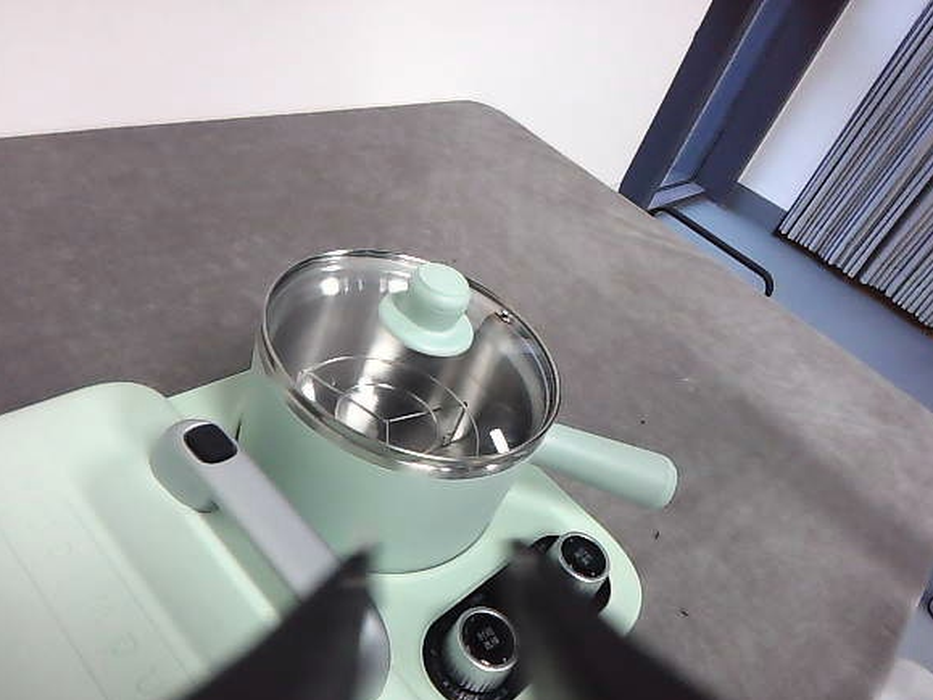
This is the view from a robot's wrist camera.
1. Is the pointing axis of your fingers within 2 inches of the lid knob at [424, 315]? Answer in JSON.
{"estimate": true}
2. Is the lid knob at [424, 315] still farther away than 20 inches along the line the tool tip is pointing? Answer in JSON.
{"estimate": false}
